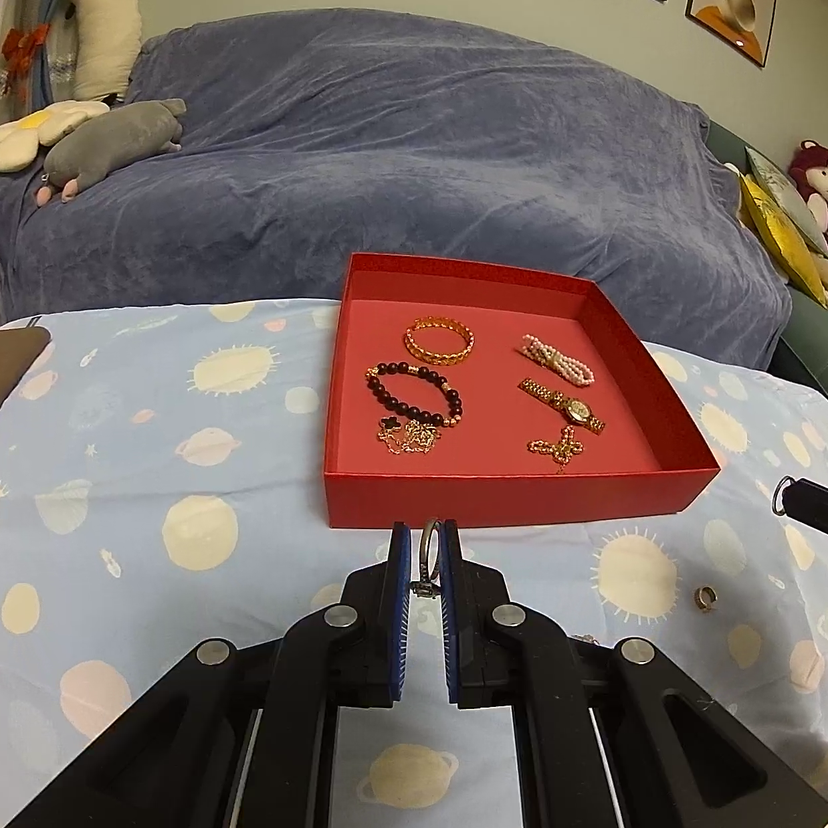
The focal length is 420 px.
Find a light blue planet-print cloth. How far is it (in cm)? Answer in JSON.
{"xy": [159, 519], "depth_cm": 19.4}
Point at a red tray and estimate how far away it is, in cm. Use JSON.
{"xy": [492, 495], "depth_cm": 20.3}
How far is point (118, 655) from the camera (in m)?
0.139
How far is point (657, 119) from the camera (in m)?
0.968
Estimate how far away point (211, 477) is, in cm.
21.9
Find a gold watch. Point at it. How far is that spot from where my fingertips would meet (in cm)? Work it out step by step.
Where the fingertips would meet: at (427, 541), depth ~ 13.1 cm
Gold watch: at (563, 405), depth ~ 30.1 cm
Forward = object depth - fingertip depth = 30.1 - 13.1 = 17.0 cm
Right of the fingertips ~ 10.2 cm
Down from the fingertips ~ -5.6 cm
Total distance = sqrt(forward**2 + right**2 + down**2) = sqrt(17.0**2 + 10.2**2 + (-5.6)**2) = 20.6 cm
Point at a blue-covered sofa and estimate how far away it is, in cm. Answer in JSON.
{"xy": [393, 150], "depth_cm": 84.7}
